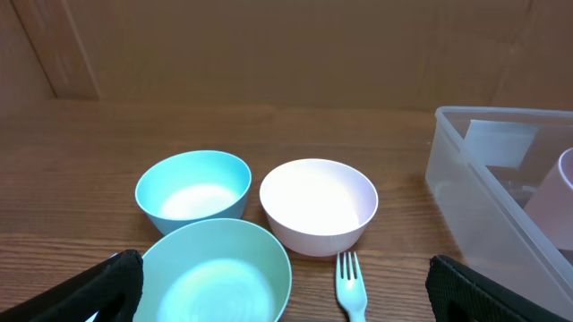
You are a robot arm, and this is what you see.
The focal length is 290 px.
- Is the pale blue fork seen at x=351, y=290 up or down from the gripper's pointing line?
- Down.
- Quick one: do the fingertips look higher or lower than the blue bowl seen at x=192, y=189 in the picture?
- Lower.
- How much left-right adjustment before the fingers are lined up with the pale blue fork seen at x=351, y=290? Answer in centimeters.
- Right 5.5 centimeters.
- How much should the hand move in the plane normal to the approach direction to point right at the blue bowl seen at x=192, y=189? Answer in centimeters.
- Left 11.8 centimeters and down 11.6 centimeters.
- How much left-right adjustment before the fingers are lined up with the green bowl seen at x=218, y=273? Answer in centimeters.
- Left 6.3 centimeters.
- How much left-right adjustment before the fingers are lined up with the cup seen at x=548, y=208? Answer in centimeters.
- Right 24.9 centimeters.
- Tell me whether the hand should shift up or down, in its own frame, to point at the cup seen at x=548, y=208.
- Down.
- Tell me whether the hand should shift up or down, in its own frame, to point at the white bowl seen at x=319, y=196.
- Down.
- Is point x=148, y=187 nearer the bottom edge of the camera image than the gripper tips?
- No.
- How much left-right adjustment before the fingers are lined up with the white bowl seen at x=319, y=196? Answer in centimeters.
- Right 3.8 centimeters.
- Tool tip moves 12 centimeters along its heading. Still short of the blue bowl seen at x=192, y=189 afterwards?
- Yes.
